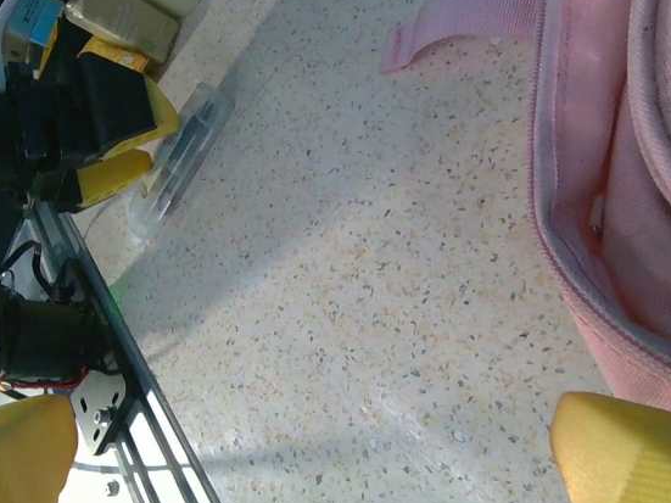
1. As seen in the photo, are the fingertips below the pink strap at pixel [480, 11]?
yes
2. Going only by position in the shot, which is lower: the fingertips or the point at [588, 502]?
the point at [588, 502]
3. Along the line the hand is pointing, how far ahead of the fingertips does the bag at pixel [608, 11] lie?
81 mm
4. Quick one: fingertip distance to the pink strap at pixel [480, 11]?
202 mm
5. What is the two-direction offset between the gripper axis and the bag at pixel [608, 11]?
84 mm right / 72 mm up
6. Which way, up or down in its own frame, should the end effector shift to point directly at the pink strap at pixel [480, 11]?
up
